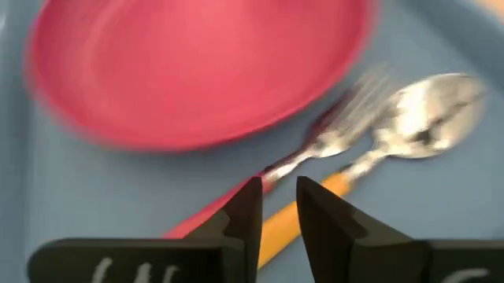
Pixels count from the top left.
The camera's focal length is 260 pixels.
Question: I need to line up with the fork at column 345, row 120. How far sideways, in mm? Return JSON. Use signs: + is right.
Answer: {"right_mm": 49}

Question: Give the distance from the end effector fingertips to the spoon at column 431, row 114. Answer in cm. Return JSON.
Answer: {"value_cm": 12.1}

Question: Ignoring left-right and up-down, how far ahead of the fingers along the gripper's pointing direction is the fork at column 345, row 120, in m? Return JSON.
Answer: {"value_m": 0.065}

